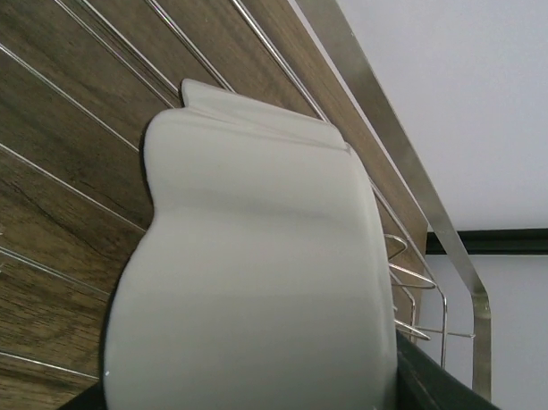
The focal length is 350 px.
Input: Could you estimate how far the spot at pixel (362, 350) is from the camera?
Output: approximately 69 millimetres
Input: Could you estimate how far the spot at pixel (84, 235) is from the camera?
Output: approximately 161 millimetres
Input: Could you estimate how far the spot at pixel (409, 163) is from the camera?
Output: approximately 185 millimetres
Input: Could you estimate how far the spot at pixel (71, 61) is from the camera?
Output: approximately 163 millimetres
